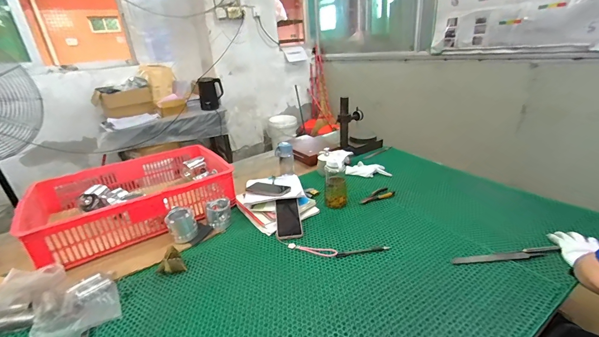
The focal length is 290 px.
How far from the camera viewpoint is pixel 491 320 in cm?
58.3

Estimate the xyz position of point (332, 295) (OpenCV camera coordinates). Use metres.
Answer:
(0.077, 0.295, 0.667)

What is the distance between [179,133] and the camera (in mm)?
2359

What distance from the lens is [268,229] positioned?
2.951ft

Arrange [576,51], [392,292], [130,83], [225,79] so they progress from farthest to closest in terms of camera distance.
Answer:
[225,79]
[130,83]
[576,51]
[392,292]

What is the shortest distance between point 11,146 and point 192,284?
5.466 feet

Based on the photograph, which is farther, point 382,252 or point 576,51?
point 576,51

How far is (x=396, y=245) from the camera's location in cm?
80.5

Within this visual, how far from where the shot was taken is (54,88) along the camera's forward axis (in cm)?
216.0

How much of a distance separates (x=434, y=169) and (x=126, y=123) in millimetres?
2172

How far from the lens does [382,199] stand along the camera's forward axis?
1030 millimetres

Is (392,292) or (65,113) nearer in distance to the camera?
(392,292)

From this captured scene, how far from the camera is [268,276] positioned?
2.427 feet

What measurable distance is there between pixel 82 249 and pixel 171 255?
11.08 inches

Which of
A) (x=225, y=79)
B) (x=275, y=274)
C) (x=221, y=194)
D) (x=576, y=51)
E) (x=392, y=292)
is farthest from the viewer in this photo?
(x=225, y=79)

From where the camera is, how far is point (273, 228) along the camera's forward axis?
0.898 metres

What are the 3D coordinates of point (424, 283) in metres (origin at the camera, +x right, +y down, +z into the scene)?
(0.298, 0.274, 0.680)

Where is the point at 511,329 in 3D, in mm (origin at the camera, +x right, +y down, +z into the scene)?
(421, 320, 566)

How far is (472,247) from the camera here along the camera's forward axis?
778 millimetres

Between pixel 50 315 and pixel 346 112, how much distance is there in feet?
3.983

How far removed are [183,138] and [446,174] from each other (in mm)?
2017

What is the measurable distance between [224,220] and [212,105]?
171.6cm

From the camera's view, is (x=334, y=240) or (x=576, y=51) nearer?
(x=334, y=240)
